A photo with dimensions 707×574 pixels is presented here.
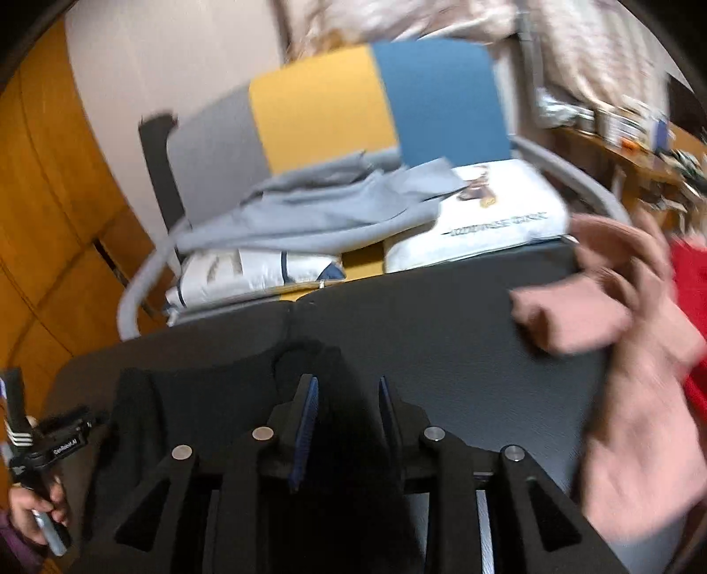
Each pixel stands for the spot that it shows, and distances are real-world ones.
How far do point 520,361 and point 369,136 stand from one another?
0.712 m

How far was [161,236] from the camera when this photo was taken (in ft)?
3.900

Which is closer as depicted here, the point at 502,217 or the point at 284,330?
the point at 284,330

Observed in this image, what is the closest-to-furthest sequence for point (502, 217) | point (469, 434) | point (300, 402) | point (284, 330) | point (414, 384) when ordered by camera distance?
point (300, 402) → point (469, 434) → point (414, 384) → point (284, 330) → point (502, 217)

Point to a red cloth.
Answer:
[693, 287]

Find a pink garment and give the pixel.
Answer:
(618, 344)

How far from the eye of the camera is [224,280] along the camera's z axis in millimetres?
620

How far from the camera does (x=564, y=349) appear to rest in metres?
0.173

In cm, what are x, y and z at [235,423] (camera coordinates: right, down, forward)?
(-10.2, 10.3, 21.7)

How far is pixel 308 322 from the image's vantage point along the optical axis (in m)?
0.303

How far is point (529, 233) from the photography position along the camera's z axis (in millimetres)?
506

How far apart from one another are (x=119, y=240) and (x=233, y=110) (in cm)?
86.6

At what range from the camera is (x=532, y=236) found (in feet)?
1.662

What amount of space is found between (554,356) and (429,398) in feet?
0.411

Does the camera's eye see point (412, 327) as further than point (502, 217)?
No

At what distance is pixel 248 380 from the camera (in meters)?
0.249

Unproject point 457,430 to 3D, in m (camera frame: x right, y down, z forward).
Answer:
(0.083, 0.093, 0.183)

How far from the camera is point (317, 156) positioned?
2.320ft

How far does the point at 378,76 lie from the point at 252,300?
0.718 meters
